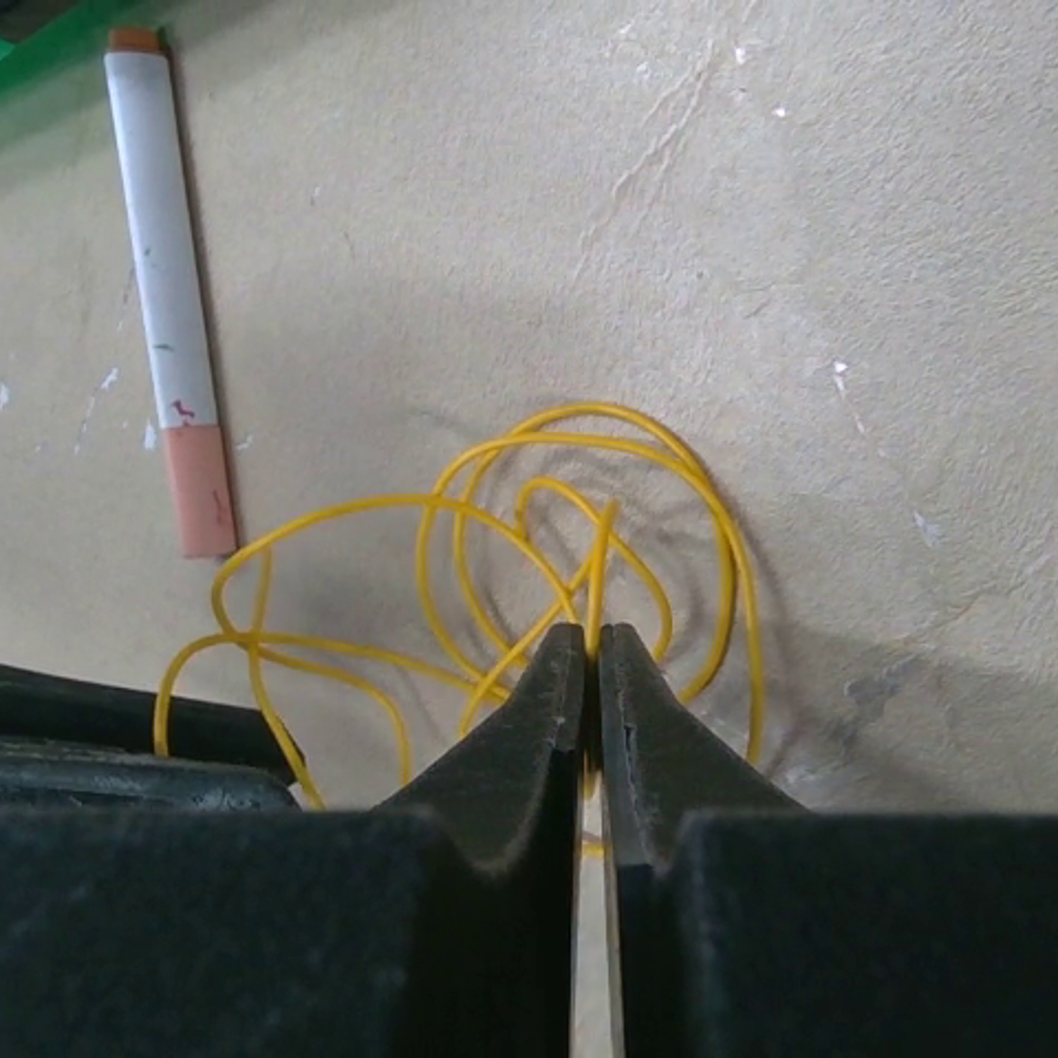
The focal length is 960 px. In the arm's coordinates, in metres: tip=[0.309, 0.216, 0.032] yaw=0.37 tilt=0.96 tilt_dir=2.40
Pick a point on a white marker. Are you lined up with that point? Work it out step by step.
White marker: pixel (133, 60)
Spot straight below the gripper: (664, 623)
Error right in the image ≈ -0.130 m
Error up in the image ≈ 0.121 m
Image right, in the arm's axes = (cos(yaw), sin(yaw)) = (cos(0.37), sin(0.37)) = (0.932, 0.362)
Image up, in the arm's axes = (-sin(yaw), cos(yaw)) = (-0.362, 0.932)
Move = error right · image right + error up · image up = -0.130 · (0.932, 0.362) + 0.121 · (-0.362, 0.932) = (-0.165, 0.066) m
Target = tip + move = (0.309, 0.216) + (-0.165, 0.066) = (0.144, 0.282) m
Distance to move = √((-0.165)² + 0.066²) = 0.178 m
Lined up (within 0.02 m)? 0.178 ≥ 0.02, so no
